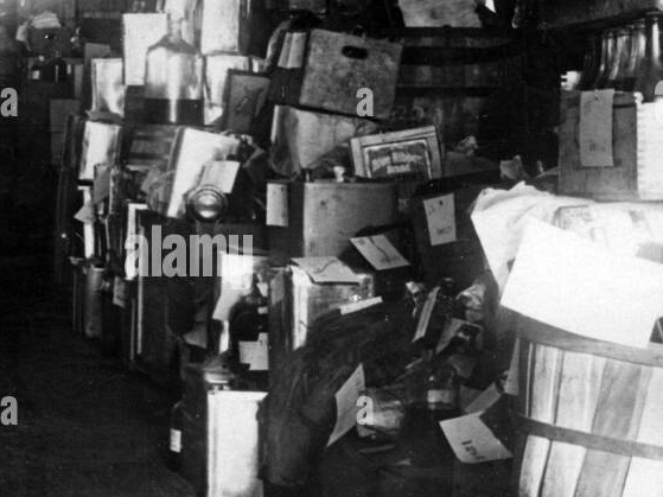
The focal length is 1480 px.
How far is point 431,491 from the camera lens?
3244 millimetres

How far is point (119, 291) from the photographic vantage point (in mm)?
7437

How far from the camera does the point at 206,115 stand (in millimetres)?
6963

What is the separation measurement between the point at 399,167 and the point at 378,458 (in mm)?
1778

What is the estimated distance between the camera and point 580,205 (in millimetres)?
3115

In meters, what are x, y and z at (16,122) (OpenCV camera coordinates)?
(-2.90, -1.16, 13.49)

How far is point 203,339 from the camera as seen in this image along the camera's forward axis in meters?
5.51

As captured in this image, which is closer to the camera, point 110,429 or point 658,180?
point 658,180

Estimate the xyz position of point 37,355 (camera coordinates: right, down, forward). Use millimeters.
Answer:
(-1516, 549, 7532)

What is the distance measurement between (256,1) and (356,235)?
9.06ft

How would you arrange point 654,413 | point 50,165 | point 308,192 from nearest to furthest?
point 654,413, point 308,192, point 50,165

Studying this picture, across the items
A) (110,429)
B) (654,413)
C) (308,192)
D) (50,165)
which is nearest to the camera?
(654,413)

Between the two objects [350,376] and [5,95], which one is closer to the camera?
[350,376]

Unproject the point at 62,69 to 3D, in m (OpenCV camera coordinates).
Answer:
(-2.26, -1.51, 12.35)

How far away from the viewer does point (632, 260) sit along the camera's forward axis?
2.60 m

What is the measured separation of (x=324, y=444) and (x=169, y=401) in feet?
8.05

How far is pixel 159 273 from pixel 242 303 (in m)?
1.63

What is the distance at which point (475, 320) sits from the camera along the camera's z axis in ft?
11.9

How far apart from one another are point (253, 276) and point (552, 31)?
1795mm

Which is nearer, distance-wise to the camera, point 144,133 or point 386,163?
point 386,163

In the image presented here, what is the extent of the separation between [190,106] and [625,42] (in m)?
4.31

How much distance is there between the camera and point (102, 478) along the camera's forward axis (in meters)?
5.18

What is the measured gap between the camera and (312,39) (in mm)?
5443
